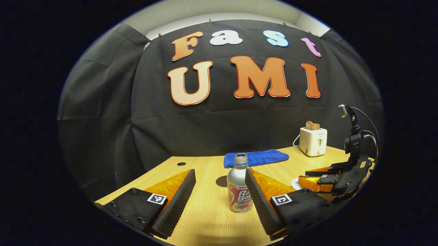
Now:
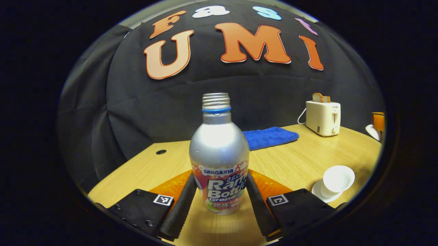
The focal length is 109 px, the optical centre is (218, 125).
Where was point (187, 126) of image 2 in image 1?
[203, 146]
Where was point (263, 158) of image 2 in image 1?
[260, 171]
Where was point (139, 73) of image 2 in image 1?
[163, 95]
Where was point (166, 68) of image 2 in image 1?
[189, 96]
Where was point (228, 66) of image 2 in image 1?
[239, 101]
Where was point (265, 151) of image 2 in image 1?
[261, 167]
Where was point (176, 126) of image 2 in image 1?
[194, 144]
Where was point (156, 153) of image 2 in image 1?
[177, 164]
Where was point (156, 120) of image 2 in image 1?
[177, 138]
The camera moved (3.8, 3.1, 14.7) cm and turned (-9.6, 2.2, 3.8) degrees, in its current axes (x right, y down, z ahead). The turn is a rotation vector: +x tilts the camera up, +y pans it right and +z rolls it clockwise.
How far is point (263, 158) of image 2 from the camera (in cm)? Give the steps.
Match in image 1: (260, 171)
Lens distortion: too large to triangulate
Depth ≈ 27.6 cm
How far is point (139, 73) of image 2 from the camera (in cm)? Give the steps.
Match in image 1: (163, 95)
Lens distortion: too large to triangulate
Depth ≈ 39.9 cm
